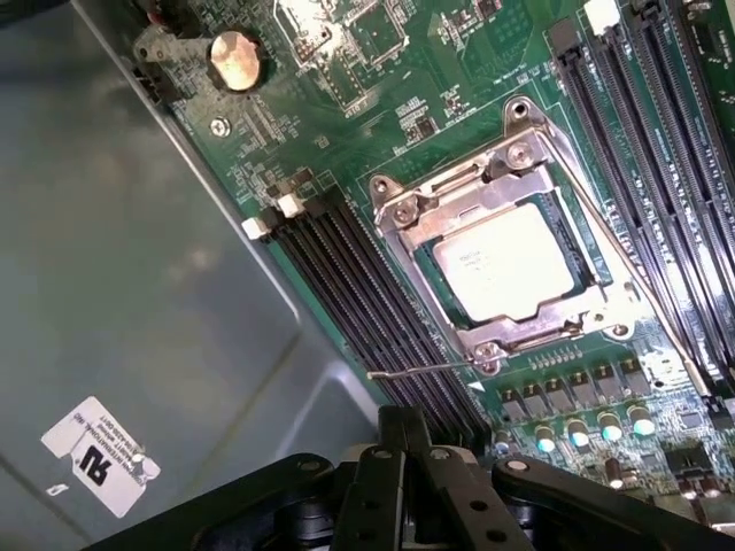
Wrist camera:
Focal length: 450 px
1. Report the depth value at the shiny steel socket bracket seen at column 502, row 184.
6.2in from the camera.
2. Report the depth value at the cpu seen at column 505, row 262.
6.7in from the camera.
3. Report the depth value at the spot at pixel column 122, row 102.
6.7in from the camera.
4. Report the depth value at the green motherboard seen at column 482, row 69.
5.8in from the camera.
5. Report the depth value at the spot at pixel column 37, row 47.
5.8in from the camera.
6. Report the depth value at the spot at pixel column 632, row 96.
5.4in from the camera.
